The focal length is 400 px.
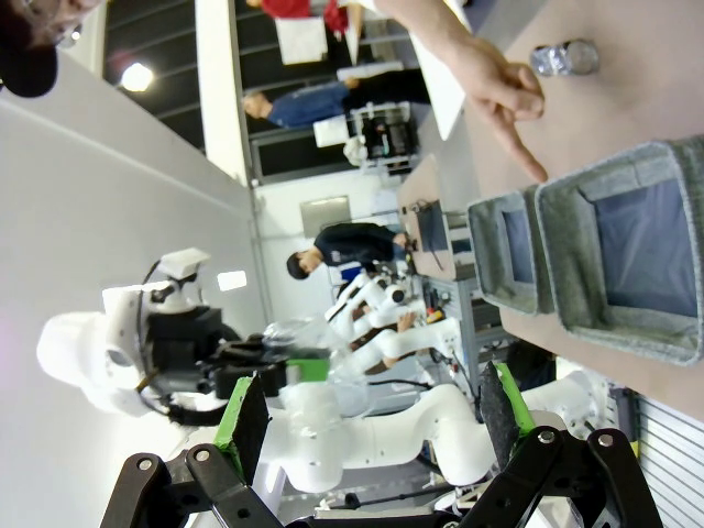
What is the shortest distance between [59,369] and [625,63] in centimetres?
76.0

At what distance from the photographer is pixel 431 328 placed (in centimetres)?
202.0

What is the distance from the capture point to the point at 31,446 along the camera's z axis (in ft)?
3.959

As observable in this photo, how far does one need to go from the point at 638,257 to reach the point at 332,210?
5.801 metres

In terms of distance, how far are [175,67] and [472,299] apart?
5934mm

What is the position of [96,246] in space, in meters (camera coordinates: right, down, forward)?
(-1.515, -0.164, 2.082)

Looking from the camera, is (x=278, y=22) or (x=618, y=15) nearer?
(x=618, y=15)

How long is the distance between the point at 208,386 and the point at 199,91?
6324 millimetres

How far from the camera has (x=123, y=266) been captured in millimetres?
2359

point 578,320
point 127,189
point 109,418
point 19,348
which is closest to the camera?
point 578,320

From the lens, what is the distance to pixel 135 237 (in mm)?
2588

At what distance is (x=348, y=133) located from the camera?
5276mm

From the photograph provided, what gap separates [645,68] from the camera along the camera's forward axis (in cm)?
33.1

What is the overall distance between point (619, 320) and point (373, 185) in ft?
19.198

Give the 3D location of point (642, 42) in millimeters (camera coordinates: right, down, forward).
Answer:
(338, -267, 316)

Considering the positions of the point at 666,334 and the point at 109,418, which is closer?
the point at 666,334

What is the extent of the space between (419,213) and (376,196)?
157.27 inches

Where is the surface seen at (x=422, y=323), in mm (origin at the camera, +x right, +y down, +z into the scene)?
(398, 270, 2164)

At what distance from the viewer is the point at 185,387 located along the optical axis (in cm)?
36.5

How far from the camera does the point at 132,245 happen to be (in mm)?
2514

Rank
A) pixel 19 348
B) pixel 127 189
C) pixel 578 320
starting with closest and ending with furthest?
pixel 578 320, pixel 19 348, pixel 127 189

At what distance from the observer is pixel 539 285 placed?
61.4 cm

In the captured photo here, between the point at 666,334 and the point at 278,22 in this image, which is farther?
the point at 278,22
